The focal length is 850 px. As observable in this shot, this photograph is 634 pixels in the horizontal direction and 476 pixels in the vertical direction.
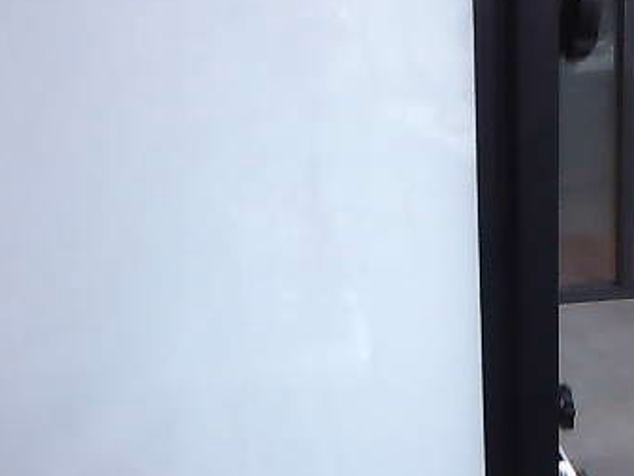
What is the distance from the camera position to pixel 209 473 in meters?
0.44

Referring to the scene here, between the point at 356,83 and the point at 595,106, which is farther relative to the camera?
the point at 595,106

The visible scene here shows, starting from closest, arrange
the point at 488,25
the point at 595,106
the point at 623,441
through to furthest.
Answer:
1. the point at 488,25
2. the point at 623,441
3. the point at 595,106

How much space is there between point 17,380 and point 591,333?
2551 millimetres

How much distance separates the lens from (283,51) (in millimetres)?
390

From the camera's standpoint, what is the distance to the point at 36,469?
0.43 m

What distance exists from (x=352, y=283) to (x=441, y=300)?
0.146ft

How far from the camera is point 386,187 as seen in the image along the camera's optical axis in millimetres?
404

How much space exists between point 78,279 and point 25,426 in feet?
0.26

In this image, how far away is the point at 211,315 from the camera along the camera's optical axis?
1.369ft

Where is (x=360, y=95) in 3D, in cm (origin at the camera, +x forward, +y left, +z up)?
(39.4, -2.0, 6.5)

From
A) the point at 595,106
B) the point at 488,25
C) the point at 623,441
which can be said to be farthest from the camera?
the point at 595,106

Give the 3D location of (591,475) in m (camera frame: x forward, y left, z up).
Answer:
(1.908, -0.638, -0.553)

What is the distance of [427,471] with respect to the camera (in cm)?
43.8

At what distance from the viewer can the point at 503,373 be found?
1.366 feet

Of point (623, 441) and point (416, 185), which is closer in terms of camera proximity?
point (416, 185)

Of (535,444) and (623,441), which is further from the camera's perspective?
(623,441)

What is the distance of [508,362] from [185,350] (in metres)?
0.16

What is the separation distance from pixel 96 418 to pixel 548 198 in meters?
0.24

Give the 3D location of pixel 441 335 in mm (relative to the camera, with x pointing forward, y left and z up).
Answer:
(421, -62, -49)

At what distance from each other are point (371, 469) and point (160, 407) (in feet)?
0.36

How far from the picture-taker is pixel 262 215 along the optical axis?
40.7cm

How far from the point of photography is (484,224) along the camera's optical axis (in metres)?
0.41
